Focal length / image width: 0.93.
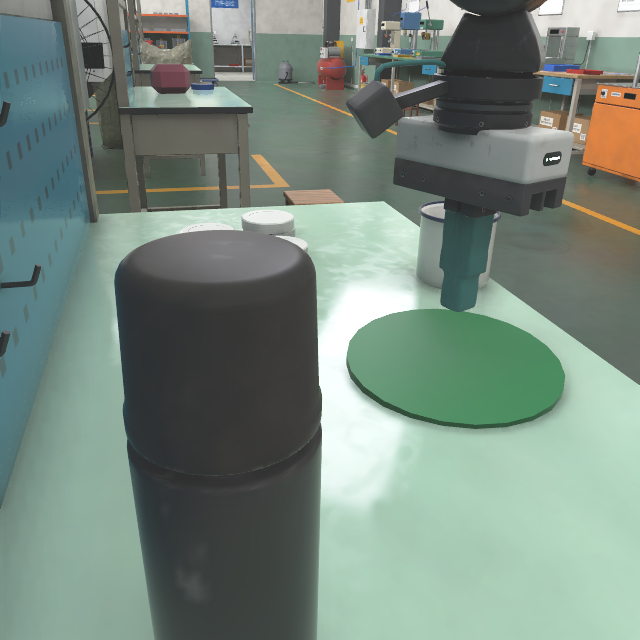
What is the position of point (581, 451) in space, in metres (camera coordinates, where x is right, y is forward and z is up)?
(0.176, 0.406, -0.089)

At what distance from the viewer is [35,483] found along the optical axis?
36.7cm

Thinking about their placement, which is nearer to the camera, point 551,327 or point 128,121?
point 551,327

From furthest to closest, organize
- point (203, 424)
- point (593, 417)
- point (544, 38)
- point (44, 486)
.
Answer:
point (544, 38) > point (593, 417) > point (44, 486) > point (203, 424)

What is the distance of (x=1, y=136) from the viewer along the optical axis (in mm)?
423

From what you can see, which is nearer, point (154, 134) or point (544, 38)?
point (154, 134)

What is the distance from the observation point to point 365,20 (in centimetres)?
1166.1

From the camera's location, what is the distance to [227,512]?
15.6cm

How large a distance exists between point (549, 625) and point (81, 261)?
628 mm

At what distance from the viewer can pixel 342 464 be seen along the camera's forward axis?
0.389 meters

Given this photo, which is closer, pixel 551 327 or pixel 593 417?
pixel 593 417

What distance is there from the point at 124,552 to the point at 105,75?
4173mm

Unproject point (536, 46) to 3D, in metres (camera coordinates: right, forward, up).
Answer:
(0.126, 0.350, 0.159)

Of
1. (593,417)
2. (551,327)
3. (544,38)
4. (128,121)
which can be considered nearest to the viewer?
(593,417)

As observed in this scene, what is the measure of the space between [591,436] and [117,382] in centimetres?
35.5

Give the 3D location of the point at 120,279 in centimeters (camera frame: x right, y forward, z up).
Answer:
(-4.8, 14.5, 1.0)

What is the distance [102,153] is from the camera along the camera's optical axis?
576.1cm

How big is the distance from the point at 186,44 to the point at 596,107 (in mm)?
3660

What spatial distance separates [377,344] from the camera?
52.0 cm

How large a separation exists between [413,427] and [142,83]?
186.66 inches

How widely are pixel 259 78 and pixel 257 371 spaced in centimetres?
1650.3

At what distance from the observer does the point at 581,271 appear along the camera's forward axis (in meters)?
3.048

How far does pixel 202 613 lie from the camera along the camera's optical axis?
0.565 ft
